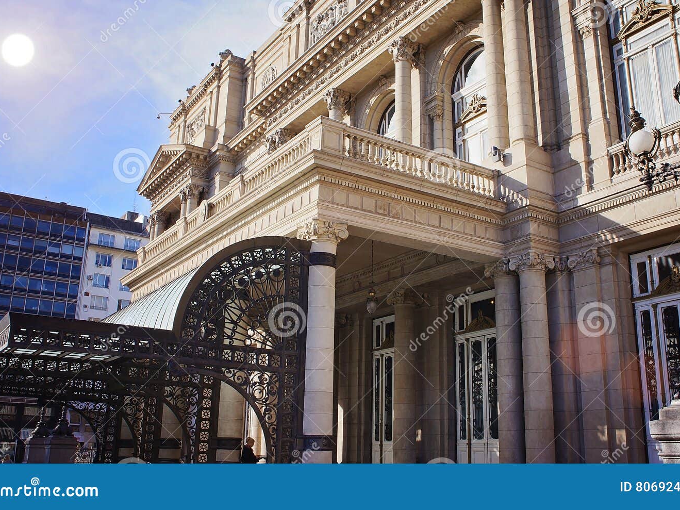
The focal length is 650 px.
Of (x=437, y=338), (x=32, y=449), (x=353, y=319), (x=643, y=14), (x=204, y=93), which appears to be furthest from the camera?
(x=204, y=93)

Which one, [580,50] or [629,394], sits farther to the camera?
[580,50]

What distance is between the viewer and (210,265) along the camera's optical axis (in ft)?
45.6

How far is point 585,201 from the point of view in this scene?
16.5m

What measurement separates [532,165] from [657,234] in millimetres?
3695

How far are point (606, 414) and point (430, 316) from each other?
23.3ft

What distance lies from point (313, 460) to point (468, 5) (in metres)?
15.3

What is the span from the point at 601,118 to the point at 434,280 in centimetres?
659

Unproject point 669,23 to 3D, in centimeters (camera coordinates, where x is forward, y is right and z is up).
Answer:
(1629, 838, 589)

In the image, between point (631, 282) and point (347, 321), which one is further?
point (347, 321)

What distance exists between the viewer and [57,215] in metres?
72.7

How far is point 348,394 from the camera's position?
23662 millimetres

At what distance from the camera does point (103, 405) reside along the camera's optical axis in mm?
23125

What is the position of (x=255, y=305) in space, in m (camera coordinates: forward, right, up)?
(14.36, -1.85, -1.11)

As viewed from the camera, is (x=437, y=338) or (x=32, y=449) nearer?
(x=32, y=449)

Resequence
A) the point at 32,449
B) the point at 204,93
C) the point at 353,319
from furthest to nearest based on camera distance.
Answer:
the point at 204,93 → the point at 353,319 → the point at 32,449

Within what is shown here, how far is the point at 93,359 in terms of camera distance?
17413 millimetres

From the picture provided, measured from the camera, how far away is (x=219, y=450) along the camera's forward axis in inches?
704

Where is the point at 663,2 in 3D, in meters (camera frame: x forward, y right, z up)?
(16.65, 8.40, 6.56)

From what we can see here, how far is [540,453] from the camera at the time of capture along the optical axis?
589 inches

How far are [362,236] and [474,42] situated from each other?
10059mm

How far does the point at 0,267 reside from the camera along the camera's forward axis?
67596 millimetres

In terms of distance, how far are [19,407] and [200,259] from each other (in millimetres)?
19347
